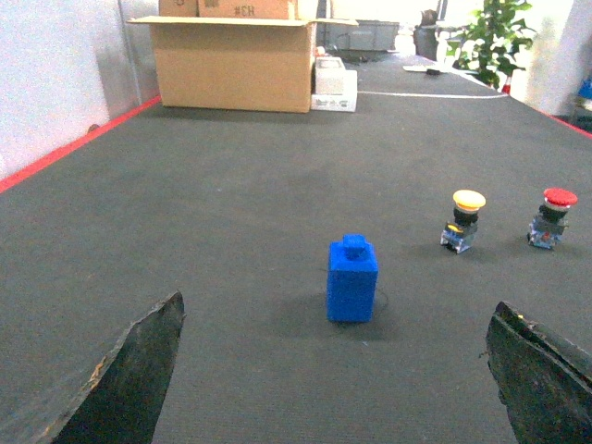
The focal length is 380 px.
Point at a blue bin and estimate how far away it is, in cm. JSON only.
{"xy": [352, 277], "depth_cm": 36.2}
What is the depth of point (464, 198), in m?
0.479
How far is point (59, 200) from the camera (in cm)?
62.9
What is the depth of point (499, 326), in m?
0.095
